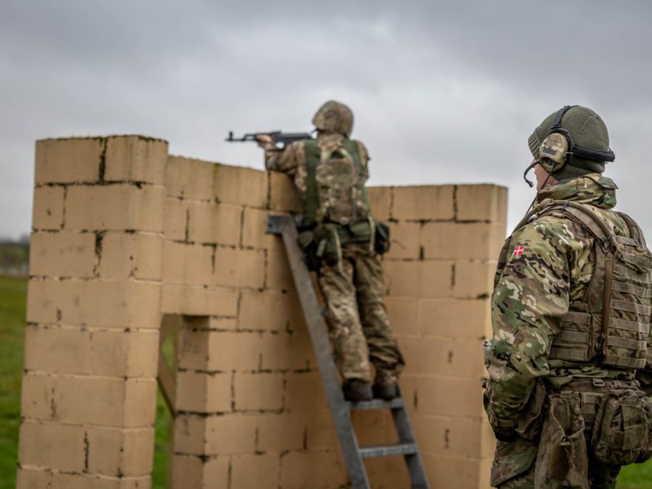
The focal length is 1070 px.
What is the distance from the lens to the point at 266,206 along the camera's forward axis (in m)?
7.10

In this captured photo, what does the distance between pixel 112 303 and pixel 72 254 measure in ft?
1.39

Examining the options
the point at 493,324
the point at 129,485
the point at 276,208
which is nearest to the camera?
the point at 493,324

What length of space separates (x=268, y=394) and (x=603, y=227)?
12.1ft

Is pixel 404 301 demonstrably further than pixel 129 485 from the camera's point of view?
Yes

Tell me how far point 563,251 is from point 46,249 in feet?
11.9

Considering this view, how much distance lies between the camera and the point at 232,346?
6.84 metres

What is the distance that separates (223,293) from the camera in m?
6.79

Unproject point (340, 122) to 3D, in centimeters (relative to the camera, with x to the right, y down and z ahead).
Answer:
(10, -81, 715)

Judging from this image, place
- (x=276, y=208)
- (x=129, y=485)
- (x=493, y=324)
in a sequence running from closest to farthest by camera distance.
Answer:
(x=493, y=324)
(x=129, y=485)
(x=276, y=208)

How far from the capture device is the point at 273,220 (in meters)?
7.11

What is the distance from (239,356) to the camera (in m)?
6.87

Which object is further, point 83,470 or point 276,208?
point 276,208

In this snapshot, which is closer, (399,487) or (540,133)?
(540,133)

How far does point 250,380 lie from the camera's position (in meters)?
6.93

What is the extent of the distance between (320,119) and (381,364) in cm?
169

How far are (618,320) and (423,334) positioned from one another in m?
3.81

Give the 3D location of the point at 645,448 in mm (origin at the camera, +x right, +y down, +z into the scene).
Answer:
(1128, 719, 3783)

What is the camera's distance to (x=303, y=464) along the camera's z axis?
7346 mm

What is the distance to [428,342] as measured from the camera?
24.7 feet

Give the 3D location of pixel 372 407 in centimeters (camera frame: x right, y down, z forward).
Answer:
(30, 104, 682)

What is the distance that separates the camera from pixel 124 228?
605 centimetres

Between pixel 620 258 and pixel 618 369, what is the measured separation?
0.39m
